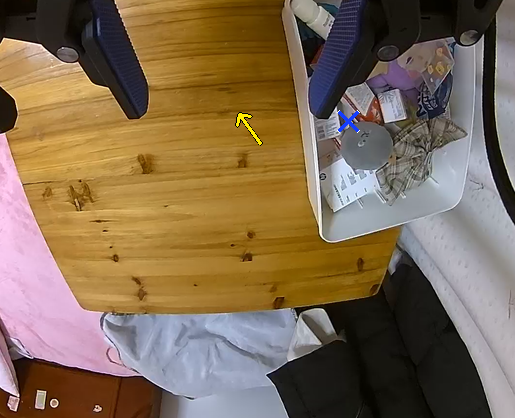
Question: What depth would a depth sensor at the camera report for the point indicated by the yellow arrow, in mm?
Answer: It's roughly 368 mm from the lens.

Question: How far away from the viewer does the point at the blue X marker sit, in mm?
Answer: Somewhere near 355 mm.

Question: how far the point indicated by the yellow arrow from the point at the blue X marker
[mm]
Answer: Roughly 139 mm.

